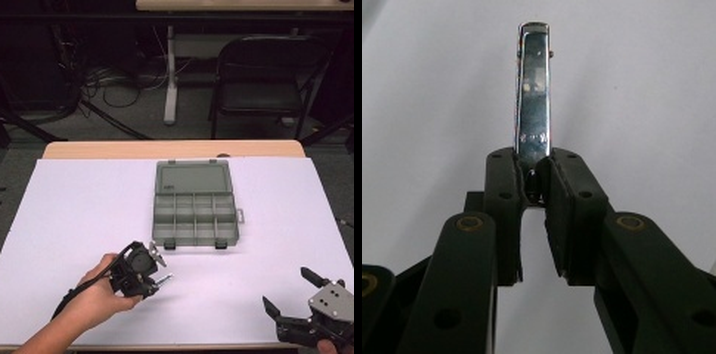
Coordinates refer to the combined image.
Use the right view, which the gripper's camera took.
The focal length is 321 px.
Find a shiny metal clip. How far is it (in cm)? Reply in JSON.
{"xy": [533, 96], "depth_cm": 9.3}
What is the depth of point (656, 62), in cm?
14.6
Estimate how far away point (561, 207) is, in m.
0.080
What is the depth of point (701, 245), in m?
0.146
